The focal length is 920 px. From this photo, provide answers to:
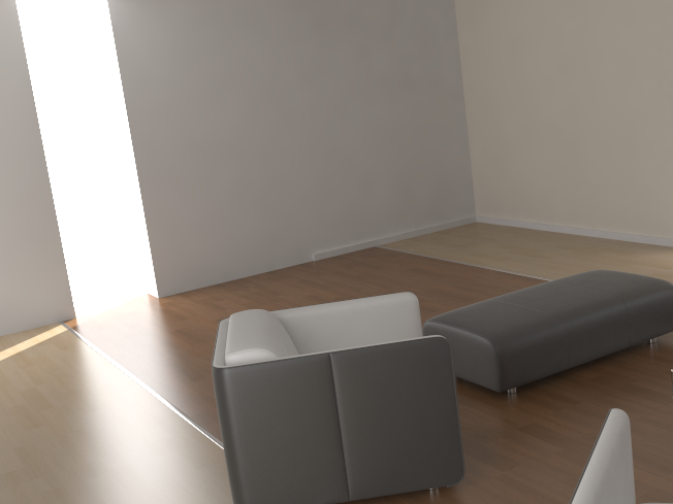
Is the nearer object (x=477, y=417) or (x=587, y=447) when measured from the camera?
(x=587, y=447)

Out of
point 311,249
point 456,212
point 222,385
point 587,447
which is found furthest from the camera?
point 456,212

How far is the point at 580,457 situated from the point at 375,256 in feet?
15.1

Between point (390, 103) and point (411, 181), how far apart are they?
79cm

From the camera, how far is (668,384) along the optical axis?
4.43 meters

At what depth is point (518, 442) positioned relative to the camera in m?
4.01

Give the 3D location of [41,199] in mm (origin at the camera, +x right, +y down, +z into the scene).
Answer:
(-2313, -413, 7172)

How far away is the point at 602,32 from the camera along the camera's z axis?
734 cm

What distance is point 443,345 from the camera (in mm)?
3472

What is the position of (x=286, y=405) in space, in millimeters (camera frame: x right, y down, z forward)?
(-189, 581, 3458)

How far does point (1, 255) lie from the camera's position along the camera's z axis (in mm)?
7067

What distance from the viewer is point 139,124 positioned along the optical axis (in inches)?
295

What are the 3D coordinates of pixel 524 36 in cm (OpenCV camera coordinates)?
(167, -192, 813)

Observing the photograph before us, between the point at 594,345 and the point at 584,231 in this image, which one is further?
the point at 584,231

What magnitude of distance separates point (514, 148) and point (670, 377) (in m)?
4.35

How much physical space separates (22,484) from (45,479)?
0.11 metres

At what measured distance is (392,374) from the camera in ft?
11.4

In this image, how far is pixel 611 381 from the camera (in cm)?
456

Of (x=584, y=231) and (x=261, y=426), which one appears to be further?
(x=584, y=231)

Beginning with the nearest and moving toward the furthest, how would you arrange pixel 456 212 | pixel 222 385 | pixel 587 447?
pixel 222 385 < pixel 587 447 < pixel 456 212

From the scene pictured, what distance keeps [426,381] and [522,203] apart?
17.8ft

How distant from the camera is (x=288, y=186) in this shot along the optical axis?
822 centimetres

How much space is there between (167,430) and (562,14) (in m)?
5.00
